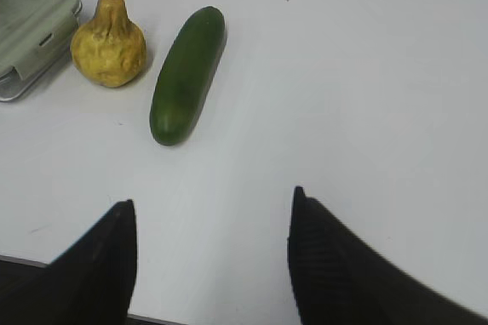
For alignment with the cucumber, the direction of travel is left.
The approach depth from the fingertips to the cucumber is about 30.0 centimeters.
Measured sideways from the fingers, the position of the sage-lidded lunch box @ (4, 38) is 18.9 centimeters left.
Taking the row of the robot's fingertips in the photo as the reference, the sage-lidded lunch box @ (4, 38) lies above it.
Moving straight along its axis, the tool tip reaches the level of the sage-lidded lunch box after 30.3 centimeters.
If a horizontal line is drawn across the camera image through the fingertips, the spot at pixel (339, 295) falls below it.
